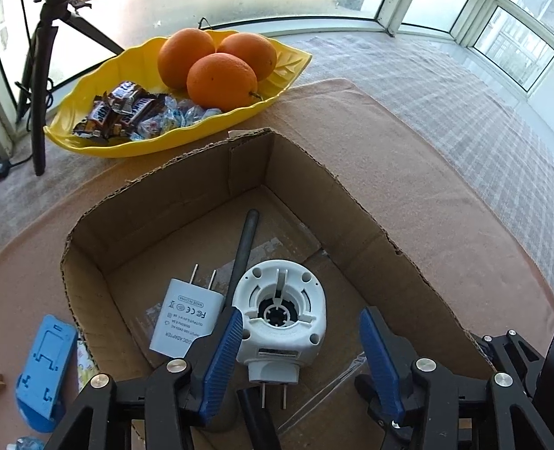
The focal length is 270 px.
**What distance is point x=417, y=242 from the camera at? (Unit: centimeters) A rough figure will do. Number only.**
23

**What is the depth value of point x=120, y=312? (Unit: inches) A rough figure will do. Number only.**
6

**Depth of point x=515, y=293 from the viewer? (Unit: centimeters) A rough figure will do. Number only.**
22

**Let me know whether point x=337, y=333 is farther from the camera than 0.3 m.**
No

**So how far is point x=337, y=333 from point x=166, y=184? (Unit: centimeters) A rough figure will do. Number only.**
15

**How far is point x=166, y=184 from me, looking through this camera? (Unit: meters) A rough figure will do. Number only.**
0.17

